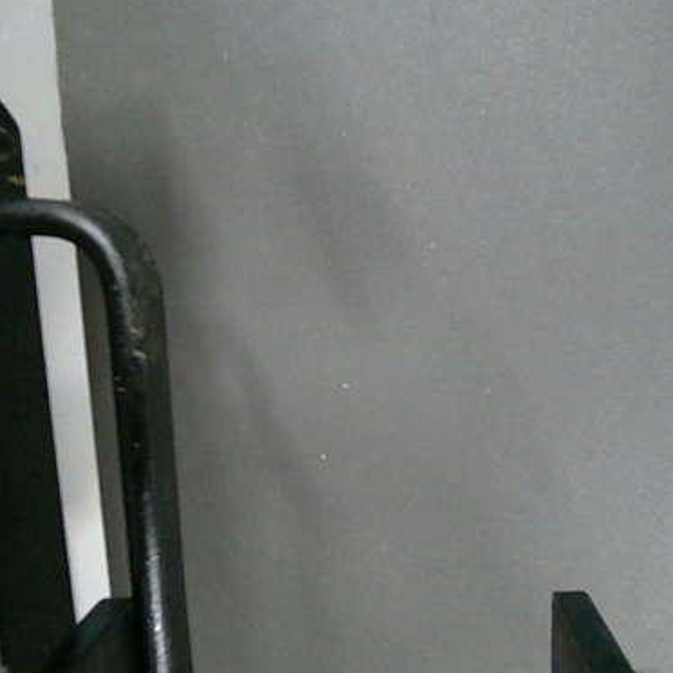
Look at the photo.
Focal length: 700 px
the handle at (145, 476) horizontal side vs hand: left
